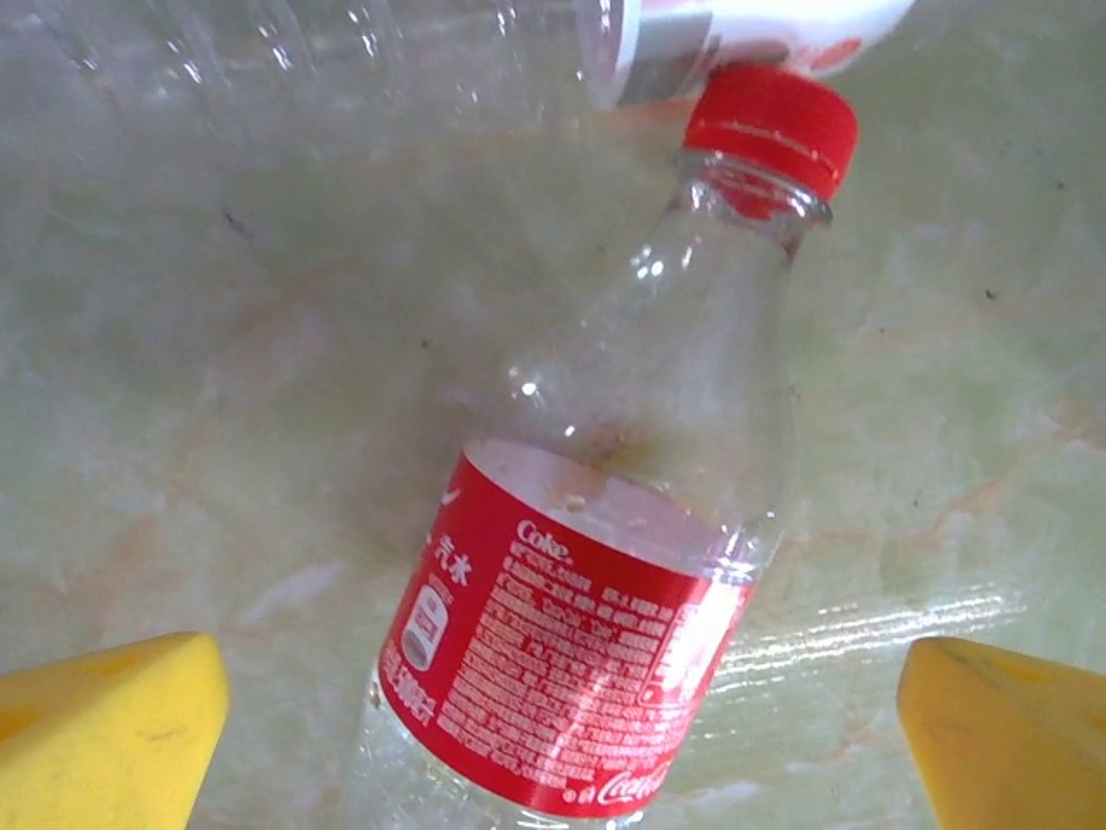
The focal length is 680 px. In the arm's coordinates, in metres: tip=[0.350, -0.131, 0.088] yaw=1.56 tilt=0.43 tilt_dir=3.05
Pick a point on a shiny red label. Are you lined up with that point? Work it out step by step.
Shiny red label: at (553, 675)
Where the gripper would land: (558, 598)
Gap right in the image ≈ -0.001 m
Gap up in the image ≈ -0.012 m
Image right, in the arm's axes = (cos(yaw), sin(yaw)) = (cos(1.56), sin(1.56)) = (0.011, 1.000)
Image up, in the arm's axes = (-sin(yaw), cos(yaw)) = (-1.000, 0.011)
Move = gap right · image right + gap up · image up = -0.001 · (0.011, 1.000) + (-0.012) · (-1.000, 0.011) = (0.012, -0.001) m
Target = tip + move = (0.350, -0.131) + (0.012, -0.001) = (0.362, -0.132) m
Length of the move = √(0.012² + (-0.001)²) = 0.012 m
Lined up (within 0.02 m)? 0.012 < 0.02, so yes
